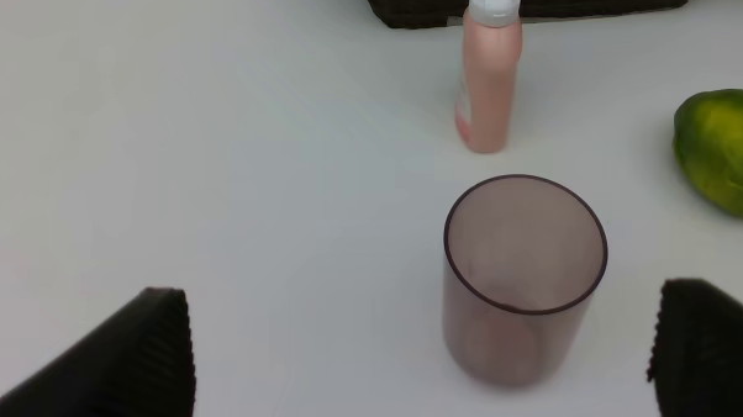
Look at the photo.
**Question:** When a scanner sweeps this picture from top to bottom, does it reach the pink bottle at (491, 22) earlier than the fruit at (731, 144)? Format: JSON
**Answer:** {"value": "yes"}

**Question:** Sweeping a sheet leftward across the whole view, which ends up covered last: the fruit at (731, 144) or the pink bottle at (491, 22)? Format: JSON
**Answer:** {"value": "the pink bottle"}

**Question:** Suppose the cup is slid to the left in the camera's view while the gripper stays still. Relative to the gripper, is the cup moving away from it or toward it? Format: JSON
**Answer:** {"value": "toward it"}

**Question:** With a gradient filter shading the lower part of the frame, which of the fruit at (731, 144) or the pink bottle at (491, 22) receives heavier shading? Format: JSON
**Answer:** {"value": "the fruit"}

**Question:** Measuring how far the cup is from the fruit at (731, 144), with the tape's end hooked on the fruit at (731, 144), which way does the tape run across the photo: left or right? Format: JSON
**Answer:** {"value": "left"}

